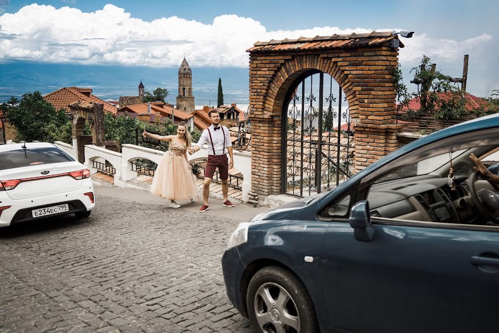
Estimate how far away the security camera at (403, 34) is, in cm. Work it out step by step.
Endpoints: (391, 32), (413, 35)
Physical size: about 35.1 cm
Size in pixels = sqrt((413 - 391)^2 + (35 - 32)^2) = 22 px
Focal length: about 490 px
Distance = focal length * physical size / size in pixels = 490 * 35.1 / 22 = 781.8 cm
